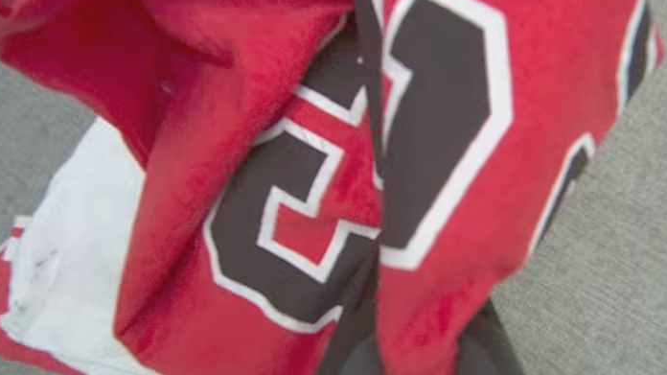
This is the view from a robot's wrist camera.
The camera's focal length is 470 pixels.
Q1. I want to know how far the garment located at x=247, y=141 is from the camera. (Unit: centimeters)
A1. about 10.6cm

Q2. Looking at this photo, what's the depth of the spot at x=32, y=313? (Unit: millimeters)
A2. about 164mm

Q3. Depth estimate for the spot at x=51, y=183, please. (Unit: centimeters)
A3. about 18.6cm

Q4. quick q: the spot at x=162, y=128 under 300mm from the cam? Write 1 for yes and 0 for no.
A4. 1

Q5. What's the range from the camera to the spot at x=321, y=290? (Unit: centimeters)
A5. about 10.5cm

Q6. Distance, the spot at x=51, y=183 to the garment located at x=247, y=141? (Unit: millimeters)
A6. about 116mm

